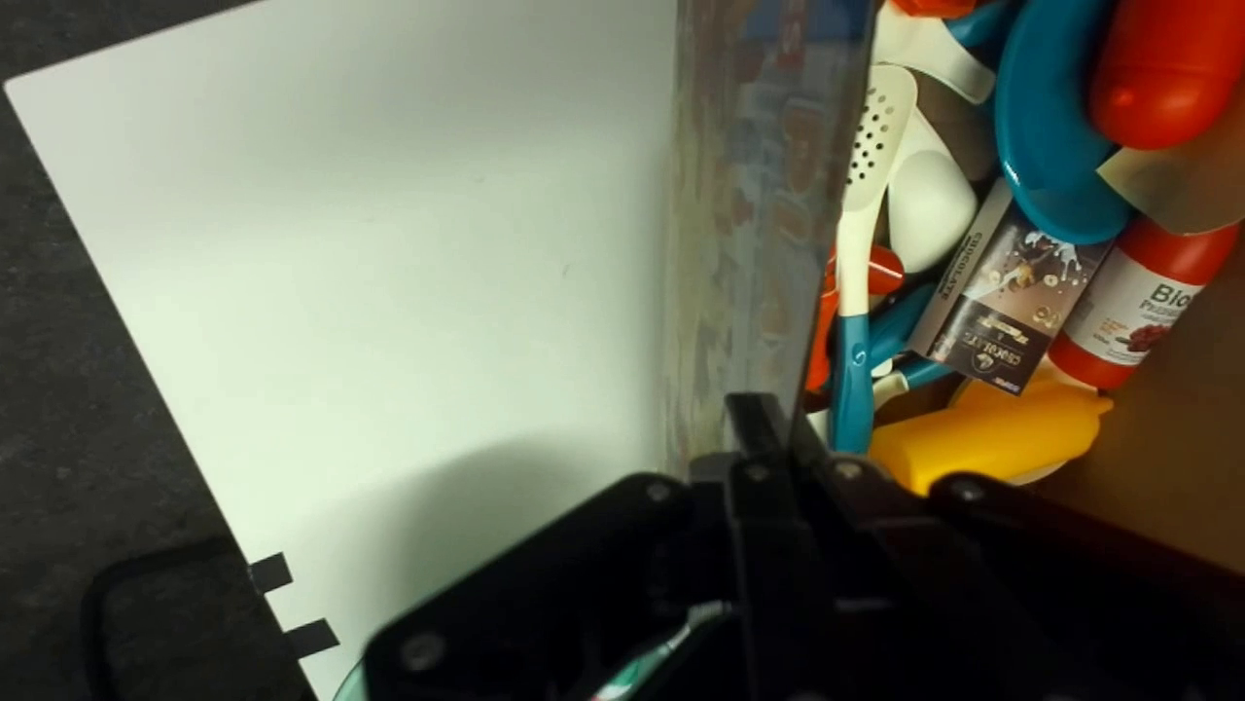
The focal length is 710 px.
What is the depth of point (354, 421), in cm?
35.7
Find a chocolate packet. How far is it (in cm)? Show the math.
Location: (1021, 296)
Edges: (963, 373), (1042, 232)
Span in the image = sqrt((1042 - 963)^2 + (373 - 232)^2) = 162 px
Physical span ≈ 5.9 cm
Depth = focal length * physical span / span in the image = 710 * 5.9 / 162 = 25.9 cm
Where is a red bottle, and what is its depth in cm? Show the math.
Location: (1133, 307)
Edges: (1067, 375), (1185, 235)
Span in the image = sqrt((1185 - 1067)^2 + (375 - 235)^2) = 183 px
Physical span ≈ 6.5 cm
Depth = focal length * physical span / span in the image = 710 * 6.5 / 183 = 25.2 cm
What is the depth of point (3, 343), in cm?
102.9
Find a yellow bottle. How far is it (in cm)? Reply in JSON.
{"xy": [992, 439], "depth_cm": 28.4}
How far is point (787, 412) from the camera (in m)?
0.154
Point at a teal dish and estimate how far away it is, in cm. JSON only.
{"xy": [1046, 121], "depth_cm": 25.1}
